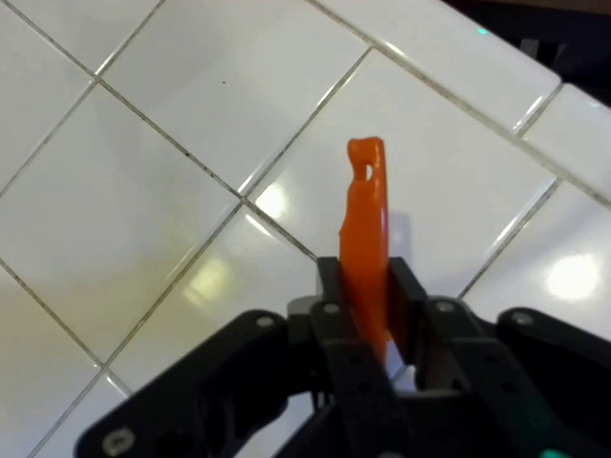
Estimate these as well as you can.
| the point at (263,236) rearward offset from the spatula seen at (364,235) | 80 millimetres. |
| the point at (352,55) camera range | 244 millimetres. |
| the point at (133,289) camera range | 241 millimetres. |
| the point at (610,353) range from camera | 110 millimetres. |
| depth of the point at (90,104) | 259 millimetres. |
